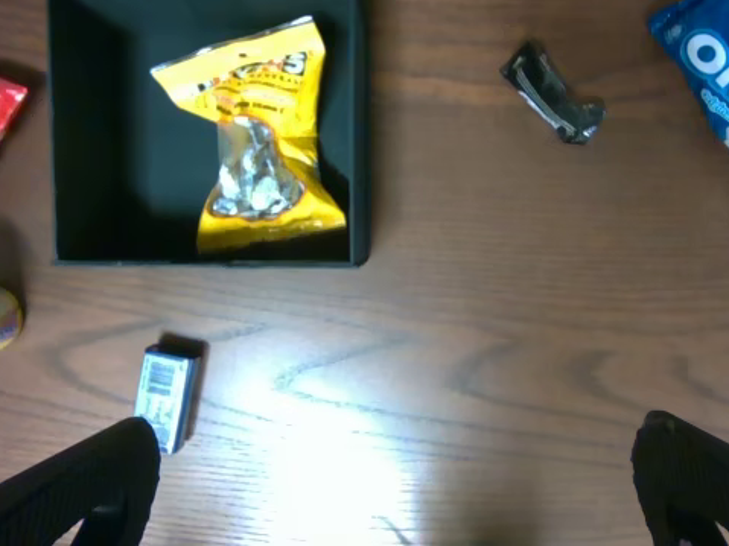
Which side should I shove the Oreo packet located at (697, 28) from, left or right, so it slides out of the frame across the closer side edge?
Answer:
left
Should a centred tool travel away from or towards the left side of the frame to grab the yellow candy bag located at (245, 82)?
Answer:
towards
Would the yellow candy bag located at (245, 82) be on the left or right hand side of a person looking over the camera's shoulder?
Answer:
left
